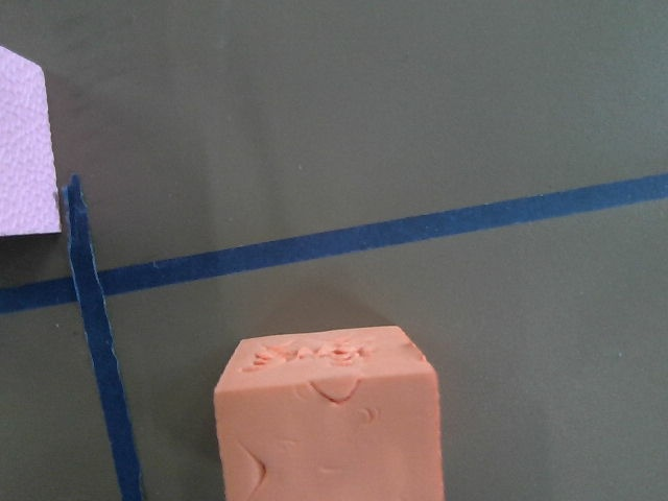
Weighing the point at [127, 310] against the point at [400, 440] for camera distance, the nearer is the point at [400, 440].
The direct distance between the point at [326, 308] and the point at [31, 317] works out to 11 centimetres.
The camera depth at the point at [31, 317] is 18 centimetres.
Along the camera's viewing axis, the point at [70, 28] is 18 centimetres out.
